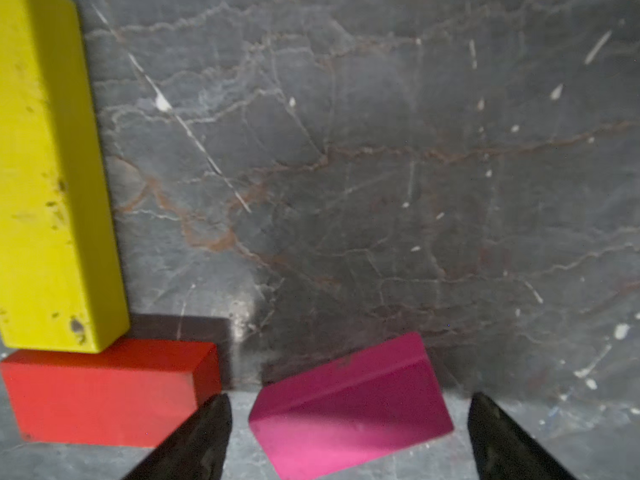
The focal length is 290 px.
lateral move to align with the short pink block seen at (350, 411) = Left by 2 mm.
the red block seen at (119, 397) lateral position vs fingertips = Left by 72 mm.
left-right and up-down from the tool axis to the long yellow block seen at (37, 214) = Left by 80 mm and up by 63 mm.
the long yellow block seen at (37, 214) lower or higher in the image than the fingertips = Higher.
